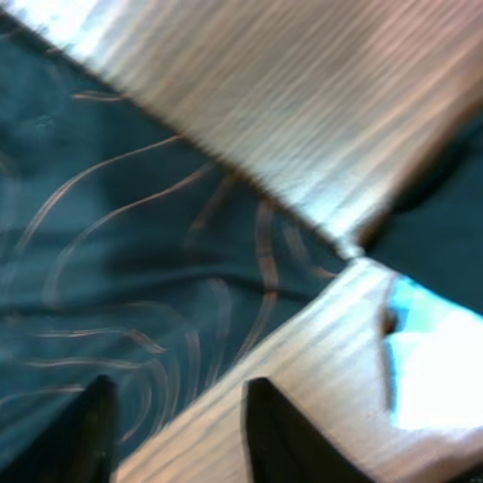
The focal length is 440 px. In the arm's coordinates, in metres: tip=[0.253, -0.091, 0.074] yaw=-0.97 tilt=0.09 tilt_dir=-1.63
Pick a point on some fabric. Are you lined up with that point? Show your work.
Fabric: at (12, 247)
Where the gripper would land: (166, 232)
Error right in the picture: about -0.059 m
Error up in the picture: about -0.005 m
Picture right, in the arm's axes = (cos(yaw), sin(yaw)) = (cos(-0.97), sin(-0.97)) = (0.565, -0.825)
Picture up, in the arm's axes = (-sin(yaw), cos(yaw)) = (0.825, 0.565)
Move = error right * picture right + error up * picture up = -0.059 * (0.565, -0.825) + (-0.005) * (0.825, 0.565) = (-0.037, 0.046) m
Target = tip + move = (0.253, -0.091) + (-0.037, 0.046) = (0.216, -0.045) m
Distance to move = sqrt((-0.037)^2 + 0.046^2) = 0.059 m
Lined up (within 0.02 m)? 0.059 >= 0.02, so no
